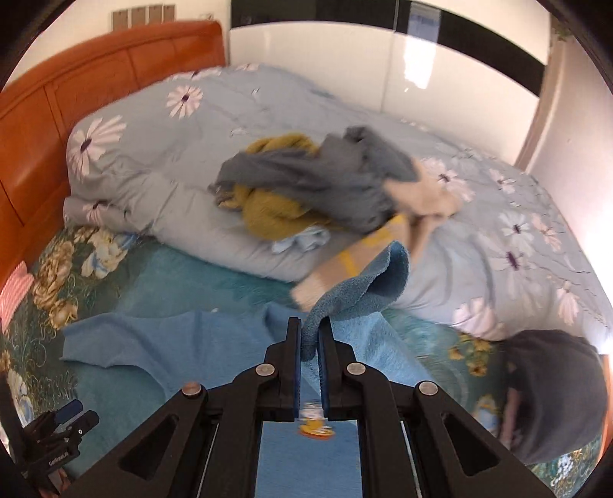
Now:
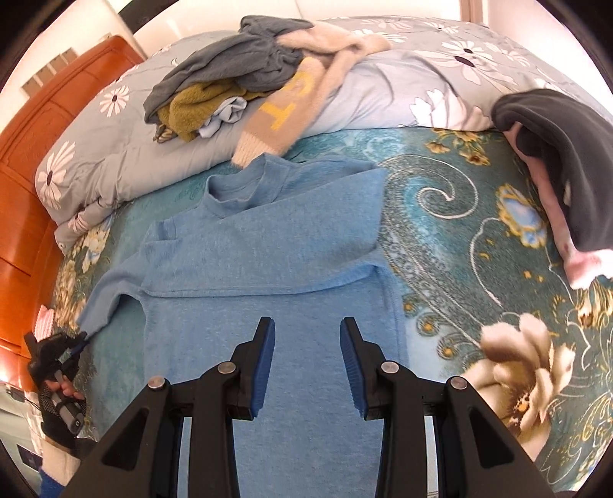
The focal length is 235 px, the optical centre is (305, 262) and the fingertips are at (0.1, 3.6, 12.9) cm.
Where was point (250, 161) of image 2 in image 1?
[310, 307]
